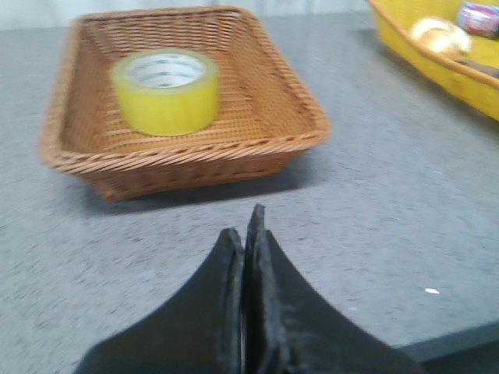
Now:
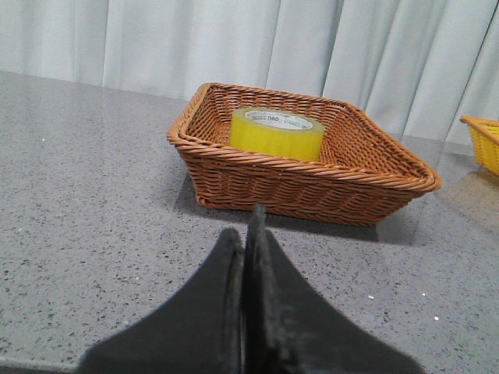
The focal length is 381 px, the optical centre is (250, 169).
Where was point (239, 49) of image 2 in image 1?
out of view
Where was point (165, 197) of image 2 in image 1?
[68, 199]
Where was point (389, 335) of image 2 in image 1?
hidden
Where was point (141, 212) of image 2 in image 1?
[45, 229]
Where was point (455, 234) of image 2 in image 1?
[353, 155]
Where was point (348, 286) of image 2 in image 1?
hidden
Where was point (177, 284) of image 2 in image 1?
[98, 313]
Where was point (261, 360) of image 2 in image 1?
on the gripper
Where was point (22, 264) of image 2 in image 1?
out of view
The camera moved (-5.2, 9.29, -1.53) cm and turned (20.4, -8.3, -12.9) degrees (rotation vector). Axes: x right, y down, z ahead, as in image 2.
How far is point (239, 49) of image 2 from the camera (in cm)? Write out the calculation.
In image 1: out of view, so can't triangulate
Depth ≈ 74.1 cm
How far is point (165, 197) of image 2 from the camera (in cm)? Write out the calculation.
In image 1: (68, 199)
Lens distortion: small
Corrected for the turn = (68, 199) rotated by (-20.4, 8.3, 12.9) degrees = (104, 300)
Disparity in y = 300 − 197 = 103 px
Pixels from centre = 300 − 169 = 131 px
Depth = (focal length × move down − pixels from centre × move ahead) ÷ disparity = (381 × 9.29 − 131 × (-1.53)) ÷ 103 = (3539.49 − (-200.43)) ÷ 103 = 3739.92 ÷ 103 = 36.3 cm
